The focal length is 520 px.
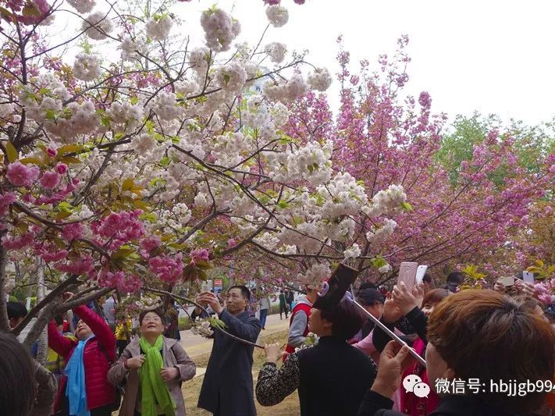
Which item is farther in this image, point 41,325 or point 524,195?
point 524,195

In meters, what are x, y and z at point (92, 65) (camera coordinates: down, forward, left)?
(-0.95, 3.47, 1.23)

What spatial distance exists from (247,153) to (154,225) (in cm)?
121

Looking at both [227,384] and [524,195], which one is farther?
[524,195]

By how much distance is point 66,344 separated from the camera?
4.69 meters

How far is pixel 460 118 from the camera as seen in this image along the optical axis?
2885 centimetres

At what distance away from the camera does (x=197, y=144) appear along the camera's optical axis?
154 inches

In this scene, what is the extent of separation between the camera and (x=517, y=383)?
147 centimetres

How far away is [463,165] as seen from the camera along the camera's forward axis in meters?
10.6

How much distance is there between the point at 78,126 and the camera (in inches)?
105

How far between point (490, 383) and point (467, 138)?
27.7 meters

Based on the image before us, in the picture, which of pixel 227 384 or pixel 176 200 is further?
pixel 176 200

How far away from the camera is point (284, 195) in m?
4.15

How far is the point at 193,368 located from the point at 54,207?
2023mm

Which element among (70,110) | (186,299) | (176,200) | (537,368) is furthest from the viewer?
(176,200)

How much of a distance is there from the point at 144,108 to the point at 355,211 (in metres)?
1.57

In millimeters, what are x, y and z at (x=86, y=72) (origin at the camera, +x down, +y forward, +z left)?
(-902, 3463, 1270)

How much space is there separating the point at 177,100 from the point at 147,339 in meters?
2.08

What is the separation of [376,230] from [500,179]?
811 inches

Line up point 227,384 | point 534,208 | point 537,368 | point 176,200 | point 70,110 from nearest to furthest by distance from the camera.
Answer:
point 537,368
point 70,110
point 227,384
point 176,200
point 534,208

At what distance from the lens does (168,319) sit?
5.14 metres

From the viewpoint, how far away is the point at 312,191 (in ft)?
14.2

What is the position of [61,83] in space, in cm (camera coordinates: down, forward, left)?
(-72, 301, 125)
